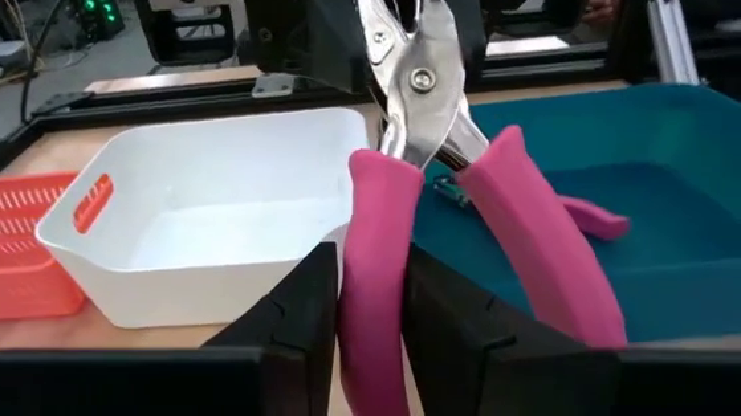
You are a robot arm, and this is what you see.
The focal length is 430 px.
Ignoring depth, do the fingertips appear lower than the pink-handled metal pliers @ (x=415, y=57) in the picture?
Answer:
yes
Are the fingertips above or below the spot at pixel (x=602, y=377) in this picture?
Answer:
above
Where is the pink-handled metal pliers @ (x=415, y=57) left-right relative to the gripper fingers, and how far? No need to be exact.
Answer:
right by 1cm
